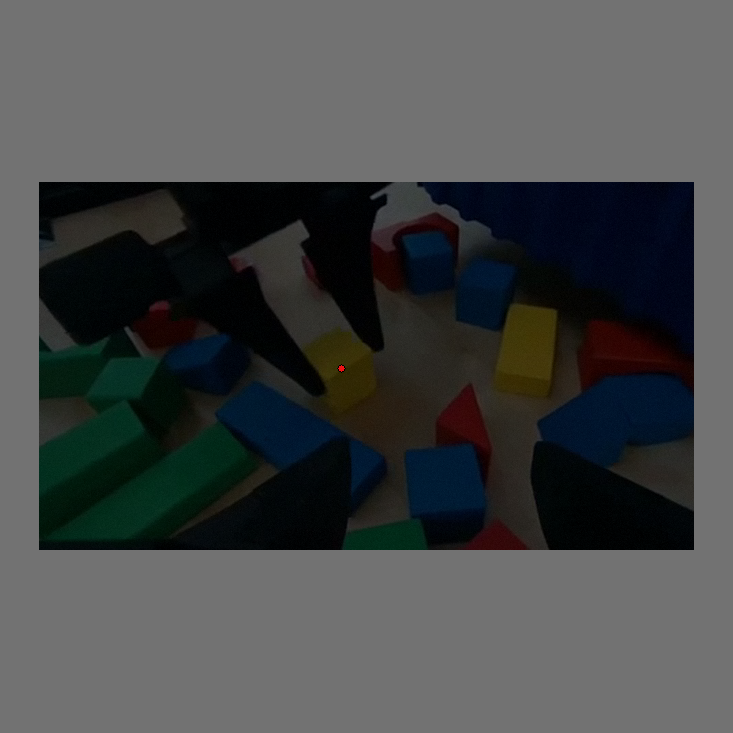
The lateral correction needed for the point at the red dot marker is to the left.
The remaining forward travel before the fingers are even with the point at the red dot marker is 11.8 cm.
